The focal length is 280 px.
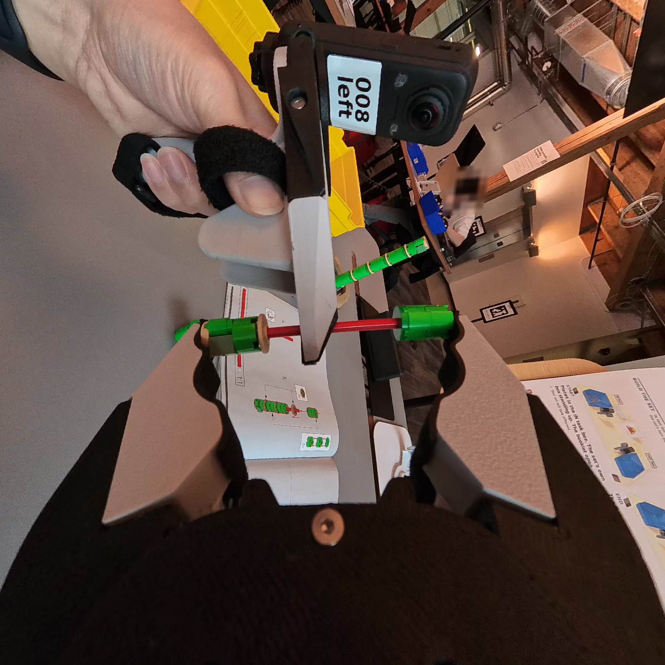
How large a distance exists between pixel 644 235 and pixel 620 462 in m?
5.387

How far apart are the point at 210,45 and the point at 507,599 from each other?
21.1 centimetres

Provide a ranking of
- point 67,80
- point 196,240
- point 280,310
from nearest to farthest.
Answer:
point 67,80
point 196,240
point 280,310

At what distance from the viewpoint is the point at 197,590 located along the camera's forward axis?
43mm

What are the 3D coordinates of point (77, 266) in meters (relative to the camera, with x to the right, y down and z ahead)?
(-0.179, -0.046, 0.196)

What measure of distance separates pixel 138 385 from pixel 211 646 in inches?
8.23

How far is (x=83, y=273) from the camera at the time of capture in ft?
0.648

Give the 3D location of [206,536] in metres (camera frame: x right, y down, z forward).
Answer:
(-0.022, 0.036, 0.049)

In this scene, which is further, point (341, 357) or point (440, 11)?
point (440, 11)

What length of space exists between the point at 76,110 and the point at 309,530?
34.6 centimetres

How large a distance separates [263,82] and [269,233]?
11.1cm

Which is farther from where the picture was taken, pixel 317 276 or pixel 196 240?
pixel 196 240

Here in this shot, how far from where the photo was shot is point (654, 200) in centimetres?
329.5

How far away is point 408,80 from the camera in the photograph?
147 millimetres

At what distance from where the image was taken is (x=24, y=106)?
0.198m

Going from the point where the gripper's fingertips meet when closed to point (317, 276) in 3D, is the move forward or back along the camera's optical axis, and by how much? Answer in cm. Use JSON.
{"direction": "back", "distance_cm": 4.2}

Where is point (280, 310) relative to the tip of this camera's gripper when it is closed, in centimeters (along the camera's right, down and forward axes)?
(-6.7, -1.6, 21.3)

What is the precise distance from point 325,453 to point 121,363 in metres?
0.240

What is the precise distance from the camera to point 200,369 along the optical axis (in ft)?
0.307

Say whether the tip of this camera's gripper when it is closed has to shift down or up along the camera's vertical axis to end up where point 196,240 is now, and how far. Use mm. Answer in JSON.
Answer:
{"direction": "up", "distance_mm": 82}

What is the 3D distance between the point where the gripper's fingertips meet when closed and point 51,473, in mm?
181

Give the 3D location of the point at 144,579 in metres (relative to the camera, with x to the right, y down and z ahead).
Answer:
(-0.030, 0.039, 0.044)

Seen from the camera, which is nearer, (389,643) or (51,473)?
(389,643)

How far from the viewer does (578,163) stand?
491.9 cm

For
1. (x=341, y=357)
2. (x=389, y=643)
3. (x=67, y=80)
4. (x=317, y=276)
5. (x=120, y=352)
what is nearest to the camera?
(x=389, y=643)

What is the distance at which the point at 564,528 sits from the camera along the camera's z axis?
0.175 ft

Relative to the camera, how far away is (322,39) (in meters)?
0.145
